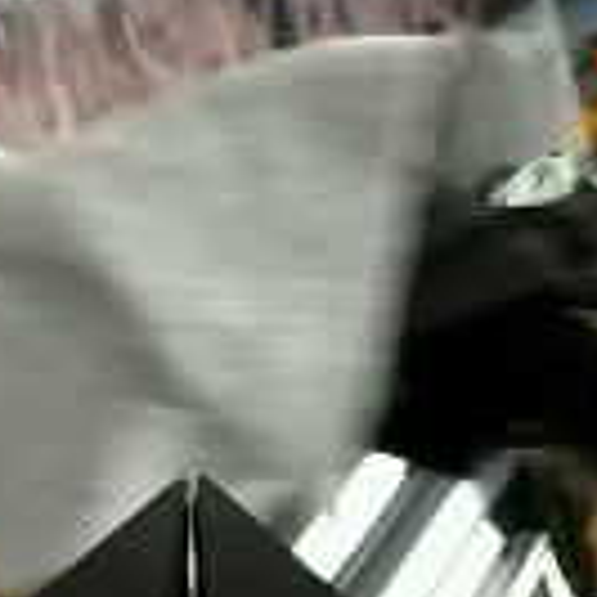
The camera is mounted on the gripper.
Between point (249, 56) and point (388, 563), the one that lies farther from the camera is point (388, 563).
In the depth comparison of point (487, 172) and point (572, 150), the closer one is point (487, 172).
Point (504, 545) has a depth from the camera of 85.6 cm.
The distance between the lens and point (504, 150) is 89.3 cm.
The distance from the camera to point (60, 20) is 50.5 cm.
